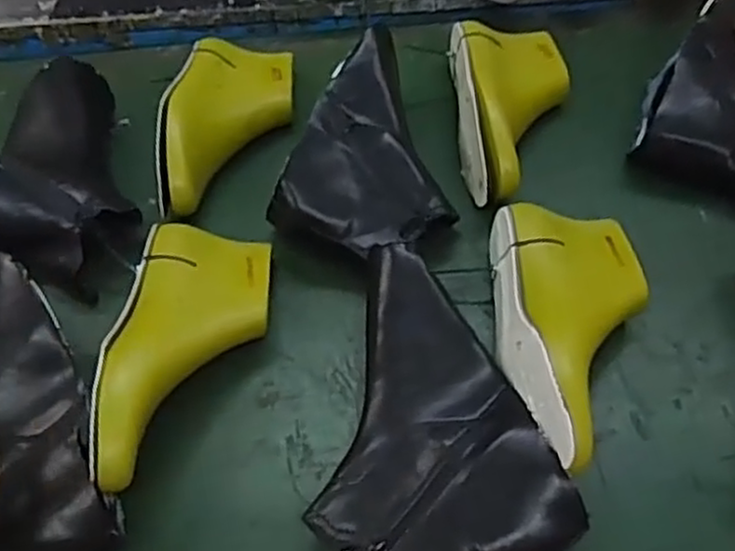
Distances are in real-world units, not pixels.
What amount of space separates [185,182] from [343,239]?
161mm

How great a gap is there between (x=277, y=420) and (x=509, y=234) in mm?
245

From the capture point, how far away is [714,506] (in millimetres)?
516

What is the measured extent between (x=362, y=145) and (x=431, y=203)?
0.081m

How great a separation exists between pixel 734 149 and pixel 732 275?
4.77 inches

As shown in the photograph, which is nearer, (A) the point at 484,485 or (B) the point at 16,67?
(A) the point at 484,485

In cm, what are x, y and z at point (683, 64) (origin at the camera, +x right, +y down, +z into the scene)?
(30.6, -20.3, 73.3)

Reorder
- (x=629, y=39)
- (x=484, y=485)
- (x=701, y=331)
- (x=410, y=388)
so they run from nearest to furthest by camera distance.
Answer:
(x=484, y=485) < (x=410, y=388) < (x=701, y=331) < (x=629, y=39)

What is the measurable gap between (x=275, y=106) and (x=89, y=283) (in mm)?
264

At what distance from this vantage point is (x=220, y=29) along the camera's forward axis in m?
0.897

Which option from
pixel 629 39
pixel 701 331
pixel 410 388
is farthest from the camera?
pixel 629 39

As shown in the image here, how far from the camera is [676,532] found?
19.94 inches

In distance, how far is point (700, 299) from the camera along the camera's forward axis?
25.24 inches

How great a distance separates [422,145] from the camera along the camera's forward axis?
77.7 centimetres

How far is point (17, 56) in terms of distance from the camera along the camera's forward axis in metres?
0.905

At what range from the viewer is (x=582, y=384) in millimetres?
501

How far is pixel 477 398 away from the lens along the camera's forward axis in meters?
0.527

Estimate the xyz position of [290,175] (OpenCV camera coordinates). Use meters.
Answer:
(-0.069, -0.087, 0.649)

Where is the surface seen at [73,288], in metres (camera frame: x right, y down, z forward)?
(-0.271, 0.013, 0.664)

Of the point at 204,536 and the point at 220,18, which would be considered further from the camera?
the point at 220,18

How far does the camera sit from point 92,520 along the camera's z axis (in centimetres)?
48.9

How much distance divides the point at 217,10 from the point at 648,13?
0.512 meters

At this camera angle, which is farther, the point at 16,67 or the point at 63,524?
the point at 16,67
